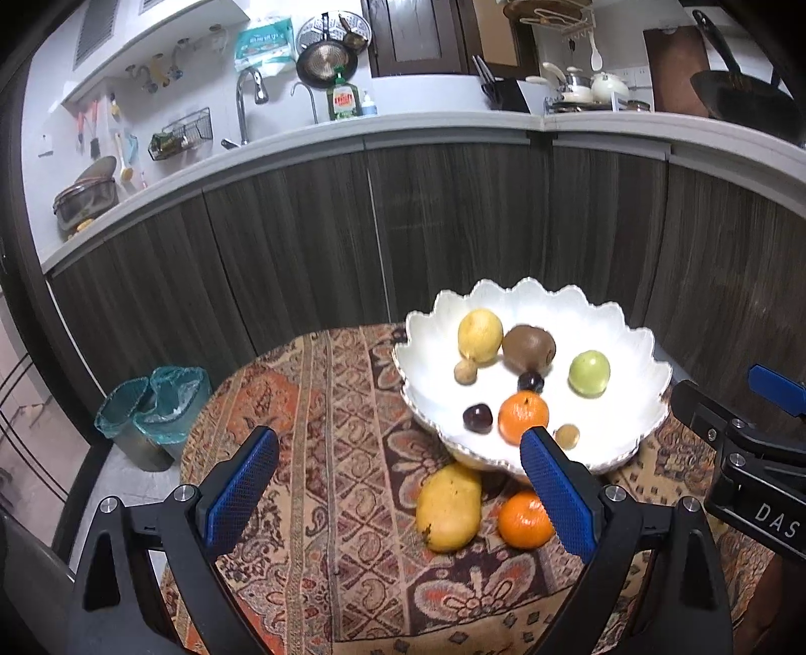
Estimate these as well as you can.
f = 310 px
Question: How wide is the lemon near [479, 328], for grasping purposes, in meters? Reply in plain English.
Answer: The lemon near [479, 328] is roughly 0.052 meters across.

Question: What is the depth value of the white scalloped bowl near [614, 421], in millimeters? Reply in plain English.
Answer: The white scalloped bowl near [614, 421] lies at roughly 248 millimeters from the camera.

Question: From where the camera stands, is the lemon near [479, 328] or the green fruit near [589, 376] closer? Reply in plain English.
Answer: Depth-wise, of the lemon near [479, 328] and the green fruit near [589, 376], the nearer is the green fruit.

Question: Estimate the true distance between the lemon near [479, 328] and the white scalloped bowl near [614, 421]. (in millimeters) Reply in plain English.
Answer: The lemon near [479, 328] and the white scalloped bowl near [614, 421] are 178 millimeters apart.

